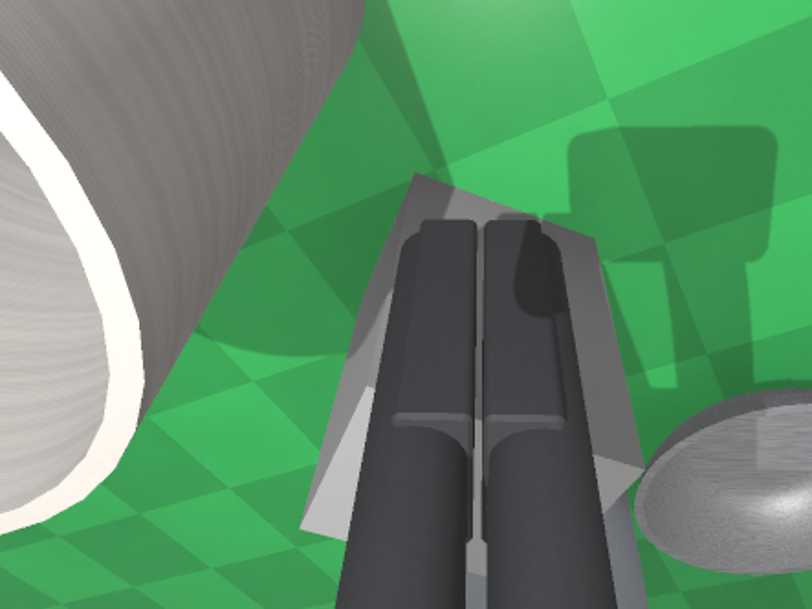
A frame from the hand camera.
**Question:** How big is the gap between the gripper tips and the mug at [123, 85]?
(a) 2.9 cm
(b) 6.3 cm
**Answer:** b

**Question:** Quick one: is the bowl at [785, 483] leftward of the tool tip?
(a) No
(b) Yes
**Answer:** a

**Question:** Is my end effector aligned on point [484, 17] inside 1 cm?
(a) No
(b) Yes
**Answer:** a

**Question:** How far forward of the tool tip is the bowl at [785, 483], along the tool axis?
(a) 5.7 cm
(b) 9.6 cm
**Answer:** a

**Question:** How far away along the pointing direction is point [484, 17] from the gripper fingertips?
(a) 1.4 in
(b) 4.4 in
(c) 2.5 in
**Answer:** c

